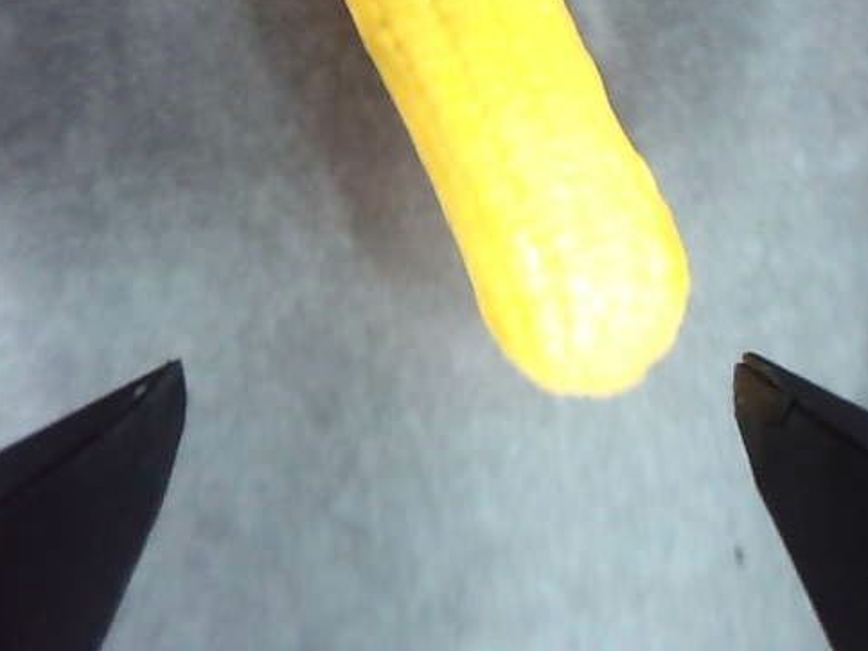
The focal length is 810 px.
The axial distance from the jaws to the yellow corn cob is 37 mm.
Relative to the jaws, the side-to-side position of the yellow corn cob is 6 mm right.
